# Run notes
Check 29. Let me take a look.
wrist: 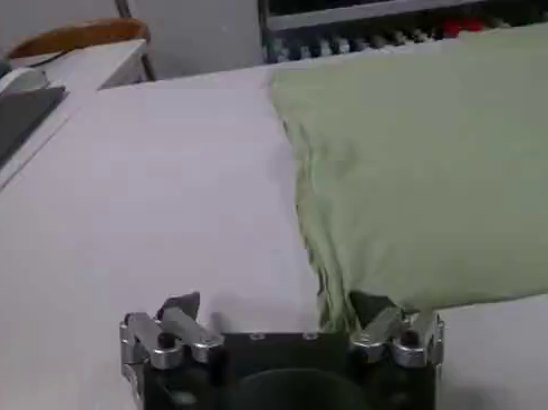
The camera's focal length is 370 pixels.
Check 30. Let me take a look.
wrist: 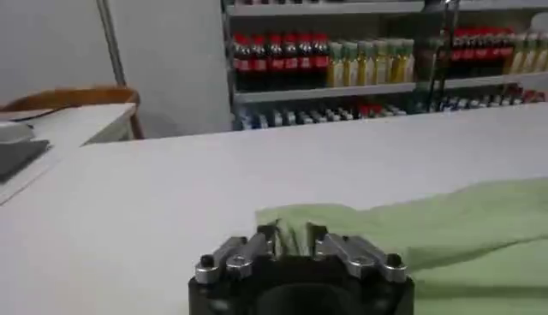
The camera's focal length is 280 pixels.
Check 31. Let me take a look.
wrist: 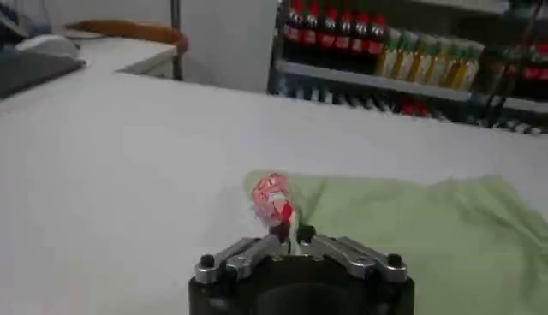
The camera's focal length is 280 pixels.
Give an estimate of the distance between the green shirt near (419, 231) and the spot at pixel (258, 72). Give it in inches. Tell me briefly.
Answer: About 66.8 in.
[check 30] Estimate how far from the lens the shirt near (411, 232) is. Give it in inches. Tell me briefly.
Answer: 11.0 in, roughly.
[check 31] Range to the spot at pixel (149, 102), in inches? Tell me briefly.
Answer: It's 18.5 in away.
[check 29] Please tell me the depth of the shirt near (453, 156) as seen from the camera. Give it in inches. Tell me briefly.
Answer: Roughly 13.7 in.
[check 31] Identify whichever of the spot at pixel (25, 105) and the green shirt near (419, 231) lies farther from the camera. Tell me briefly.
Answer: The spot at pixel (25, 105), I'd say.
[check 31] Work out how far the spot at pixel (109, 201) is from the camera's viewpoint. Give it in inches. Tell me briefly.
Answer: That's 10.0 in.
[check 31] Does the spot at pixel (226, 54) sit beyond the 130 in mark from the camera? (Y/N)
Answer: N.
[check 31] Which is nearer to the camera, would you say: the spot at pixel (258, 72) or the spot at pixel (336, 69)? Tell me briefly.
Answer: Closer: the spot at pixel (336, 69)
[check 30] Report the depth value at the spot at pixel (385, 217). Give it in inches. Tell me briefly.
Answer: 12.0 in from the camera.
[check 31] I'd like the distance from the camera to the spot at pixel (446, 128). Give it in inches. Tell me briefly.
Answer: Somewhere near 22.3 in.
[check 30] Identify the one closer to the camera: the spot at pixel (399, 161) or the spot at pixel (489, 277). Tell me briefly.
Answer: Closer: the spot at pixel (489, 277)
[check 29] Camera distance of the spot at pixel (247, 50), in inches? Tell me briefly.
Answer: The camera is 72.3 in from the spot at pixel (247, 50).
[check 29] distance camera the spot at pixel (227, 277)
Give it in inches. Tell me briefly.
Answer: The depth is 10.1 in.
